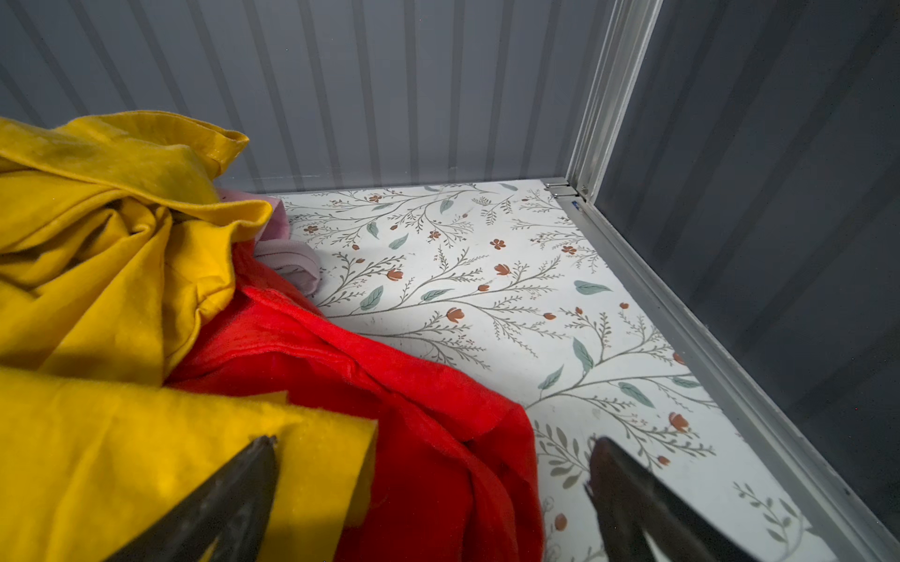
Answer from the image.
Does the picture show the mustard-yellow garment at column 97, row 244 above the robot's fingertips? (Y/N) Y.
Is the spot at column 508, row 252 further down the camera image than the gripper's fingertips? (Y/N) N.
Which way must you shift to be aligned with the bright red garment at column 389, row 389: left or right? Left.
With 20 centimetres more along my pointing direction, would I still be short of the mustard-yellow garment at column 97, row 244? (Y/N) N.
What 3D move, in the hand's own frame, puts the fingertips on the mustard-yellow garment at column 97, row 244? Left by 15.4 centimetres, then up by 3.4 centimetres, then forward by 7.5 centimetres.
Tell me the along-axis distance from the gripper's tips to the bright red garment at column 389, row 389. Approx. 5.3 centimetres.
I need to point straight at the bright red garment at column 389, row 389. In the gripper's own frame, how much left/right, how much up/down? Left by 2.1 centimetres, then down by 2.9 centimetres.
